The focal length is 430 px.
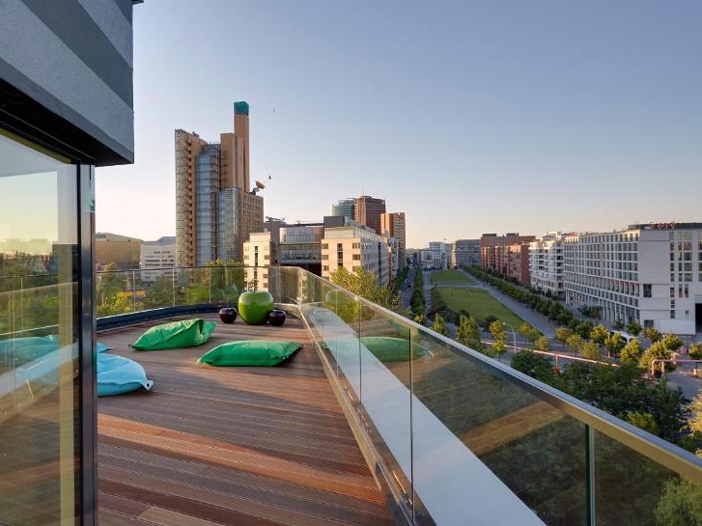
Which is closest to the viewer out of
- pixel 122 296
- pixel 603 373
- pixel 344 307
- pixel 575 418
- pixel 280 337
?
pixel 575 418

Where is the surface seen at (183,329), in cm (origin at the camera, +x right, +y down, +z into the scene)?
(-300, 120, 731)

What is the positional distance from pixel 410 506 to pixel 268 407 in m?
2.30

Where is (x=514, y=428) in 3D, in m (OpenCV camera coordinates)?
(0.55, 0.56, 1.52)

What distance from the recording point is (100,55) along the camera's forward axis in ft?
6.08

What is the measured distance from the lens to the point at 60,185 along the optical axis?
1.87 meters

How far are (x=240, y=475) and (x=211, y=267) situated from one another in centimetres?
889

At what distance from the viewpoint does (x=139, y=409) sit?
4300mm

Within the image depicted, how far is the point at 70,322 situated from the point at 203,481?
5.50 feet

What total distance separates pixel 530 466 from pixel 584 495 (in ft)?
0.88

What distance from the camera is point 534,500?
1384 mm

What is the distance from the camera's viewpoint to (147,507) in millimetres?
2601

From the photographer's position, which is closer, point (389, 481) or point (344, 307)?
point (389, 481)

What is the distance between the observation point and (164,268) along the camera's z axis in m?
10.4

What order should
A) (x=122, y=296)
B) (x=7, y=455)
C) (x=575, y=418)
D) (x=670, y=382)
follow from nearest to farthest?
(x=575, y=418) → (x=7, y=455) → (x=122, y=296) → (x=670, y=382)

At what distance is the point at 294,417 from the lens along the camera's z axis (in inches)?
167

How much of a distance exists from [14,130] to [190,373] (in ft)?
15.4

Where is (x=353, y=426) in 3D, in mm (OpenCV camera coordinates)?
(8, 1486, 3884)

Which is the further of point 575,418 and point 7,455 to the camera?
point 7,455

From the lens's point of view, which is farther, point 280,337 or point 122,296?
point 122,296

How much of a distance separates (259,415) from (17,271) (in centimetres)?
305

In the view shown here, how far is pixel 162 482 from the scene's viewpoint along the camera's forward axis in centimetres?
292

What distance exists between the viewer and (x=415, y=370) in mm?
2499
